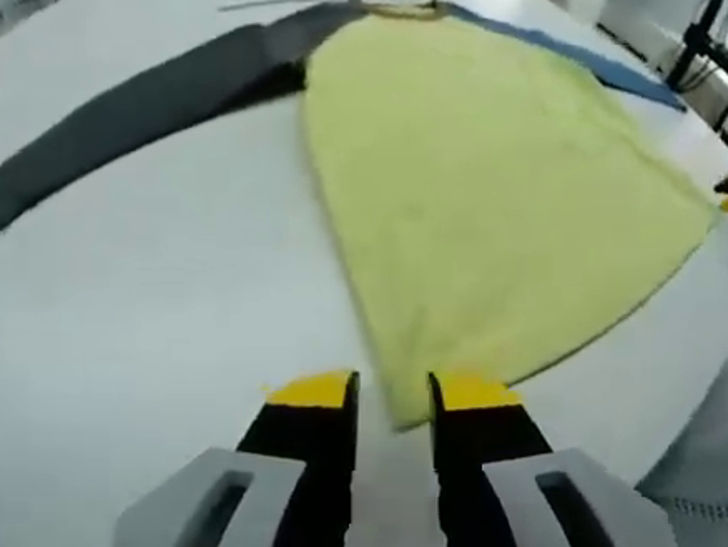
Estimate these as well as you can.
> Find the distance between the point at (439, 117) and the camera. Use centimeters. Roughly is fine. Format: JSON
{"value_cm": 23}
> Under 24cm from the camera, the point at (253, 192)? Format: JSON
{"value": true}
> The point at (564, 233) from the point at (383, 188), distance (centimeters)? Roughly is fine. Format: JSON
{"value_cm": 11}
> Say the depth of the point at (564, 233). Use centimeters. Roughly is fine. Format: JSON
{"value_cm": 19}
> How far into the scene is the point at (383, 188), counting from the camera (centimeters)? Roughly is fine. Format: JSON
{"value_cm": 19}
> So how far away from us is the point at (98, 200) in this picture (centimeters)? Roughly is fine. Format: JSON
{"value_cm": 17}
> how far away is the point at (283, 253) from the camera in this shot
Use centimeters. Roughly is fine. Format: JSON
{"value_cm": 17}
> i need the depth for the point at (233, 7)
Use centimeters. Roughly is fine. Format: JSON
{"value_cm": 34}
